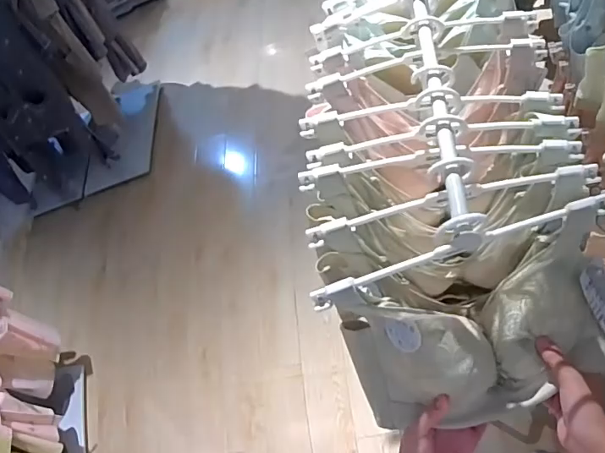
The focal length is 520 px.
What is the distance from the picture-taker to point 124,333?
6.447 feet

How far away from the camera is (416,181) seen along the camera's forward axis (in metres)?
0.573

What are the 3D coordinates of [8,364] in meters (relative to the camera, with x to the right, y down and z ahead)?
(-0.984, 0.430, 1.451)

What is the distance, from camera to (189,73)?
7.921 ft

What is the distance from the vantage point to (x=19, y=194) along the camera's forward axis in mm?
2361

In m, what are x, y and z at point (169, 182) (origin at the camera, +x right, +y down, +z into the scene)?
(-0.594, -0.183, 2.242)

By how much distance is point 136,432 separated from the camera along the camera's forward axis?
175.8 cm

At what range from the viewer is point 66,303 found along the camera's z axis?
2.092 metres

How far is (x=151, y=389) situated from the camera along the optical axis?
1.820m

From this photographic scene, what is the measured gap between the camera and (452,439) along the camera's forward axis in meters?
0.513

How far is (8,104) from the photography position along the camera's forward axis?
1.643 metres
